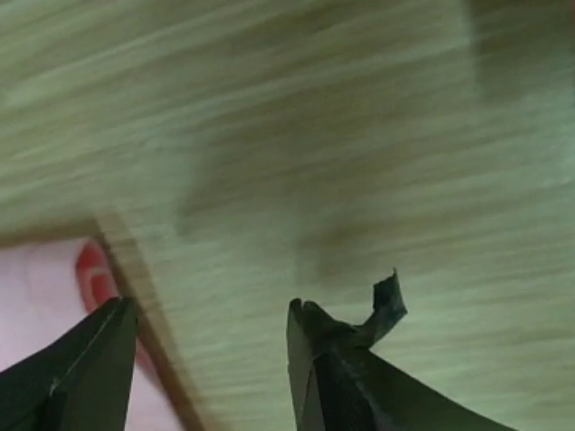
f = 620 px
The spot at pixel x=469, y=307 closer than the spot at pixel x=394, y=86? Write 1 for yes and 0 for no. 0
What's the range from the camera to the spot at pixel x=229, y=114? 5.7 inches
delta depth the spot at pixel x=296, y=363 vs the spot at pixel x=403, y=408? 2.4 inches
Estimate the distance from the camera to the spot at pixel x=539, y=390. 6.5 inches
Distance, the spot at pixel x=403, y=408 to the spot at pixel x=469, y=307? 3.1 inches
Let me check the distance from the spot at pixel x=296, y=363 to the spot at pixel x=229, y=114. 2.4 inches
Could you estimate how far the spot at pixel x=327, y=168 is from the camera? 5.7 inches
